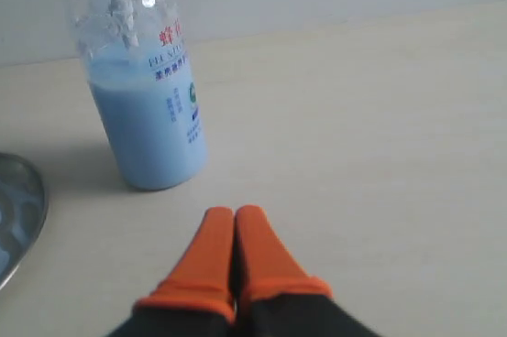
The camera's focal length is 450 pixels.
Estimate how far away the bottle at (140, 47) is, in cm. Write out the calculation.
True size ≈ 7.9 cm
Endpoints: (84, 61), (183, 38)
Size in pixels = sqrt((183 - 84)^2 + (61 - 38)^2) = 102 px
Depth = focal length * true size / size in pixels = 450 * 7.9 / 102 = 34.9 cm
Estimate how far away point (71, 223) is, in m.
0.395
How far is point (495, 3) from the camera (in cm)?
67.5
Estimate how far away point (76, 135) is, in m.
0.515
